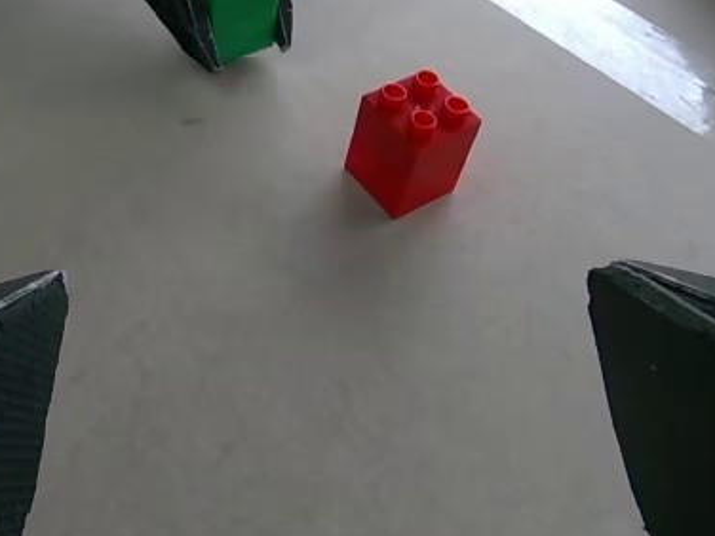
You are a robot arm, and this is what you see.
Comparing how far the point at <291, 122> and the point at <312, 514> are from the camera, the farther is the point at <291, 122>.
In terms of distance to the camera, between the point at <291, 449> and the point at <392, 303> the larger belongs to the point at <392, 303>.
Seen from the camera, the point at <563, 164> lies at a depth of 30.0cm.
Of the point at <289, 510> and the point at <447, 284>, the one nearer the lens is the point at <289, 510>.
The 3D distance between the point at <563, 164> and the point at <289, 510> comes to 17.4cm.
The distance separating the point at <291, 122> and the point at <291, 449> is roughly 13.2cm.
